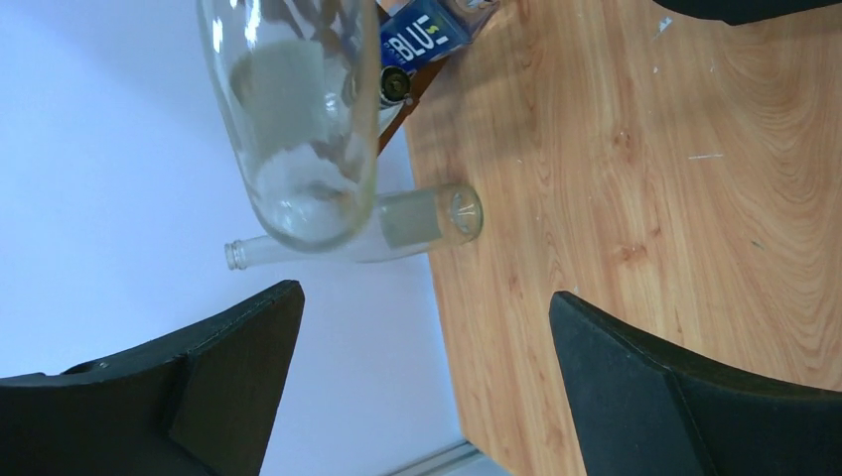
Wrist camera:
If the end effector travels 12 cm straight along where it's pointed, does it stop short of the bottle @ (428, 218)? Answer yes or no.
yes
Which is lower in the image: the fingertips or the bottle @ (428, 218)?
the fingertips
